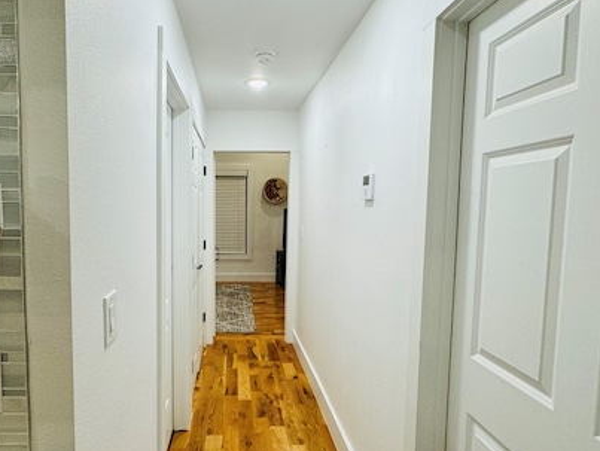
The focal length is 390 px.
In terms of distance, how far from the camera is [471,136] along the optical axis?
4.18 feet

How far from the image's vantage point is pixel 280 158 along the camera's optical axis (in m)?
7.10

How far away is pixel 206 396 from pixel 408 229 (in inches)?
84.3

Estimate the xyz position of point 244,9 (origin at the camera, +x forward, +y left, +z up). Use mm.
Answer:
(1876, 277, 1024)

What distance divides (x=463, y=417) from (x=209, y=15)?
6.50 ft

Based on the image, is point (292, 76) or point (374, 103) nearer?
point (374, 103)

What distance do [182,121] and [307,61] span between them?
3.00 feet

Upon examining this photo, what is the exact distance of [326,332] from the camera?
2.71m

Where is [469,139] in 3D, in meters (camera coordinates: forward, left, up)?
(1.28, -0.49, 0.26)

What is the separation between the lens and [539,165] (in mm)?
1005

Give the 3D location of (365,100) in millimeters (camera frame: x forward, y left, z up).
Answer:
(2014, -299, 610)

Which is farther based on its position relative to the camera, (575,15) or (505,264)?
(505,264)

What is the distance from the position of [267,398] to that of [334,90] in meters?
2.21

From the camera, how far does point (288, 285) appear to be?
4049mm

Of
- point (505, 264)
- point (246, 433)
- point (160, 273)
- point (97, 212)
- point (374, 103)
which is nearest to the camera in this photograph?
point (97, 212)

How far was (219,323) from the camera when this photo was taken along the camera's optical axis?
462cm

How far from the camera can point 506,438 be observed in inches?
42.9

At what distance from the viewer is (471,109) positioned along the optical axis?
4.19ft

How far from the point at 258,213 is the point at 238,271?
44.0 inches

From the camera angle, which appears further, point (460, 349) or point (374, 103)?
point (374, 103)

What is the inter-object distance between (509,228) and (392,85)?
2.68ft

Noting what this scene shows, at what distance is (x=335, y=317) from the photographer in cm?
249

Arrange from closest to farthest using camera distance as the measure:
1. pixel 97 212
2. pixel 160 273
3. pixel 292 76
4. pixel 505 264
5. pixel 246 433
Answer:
1. pixel 97 212
2. pixel 505 264
3. pixel 160 273
4. pixel 246 433
5. pixel 292 76
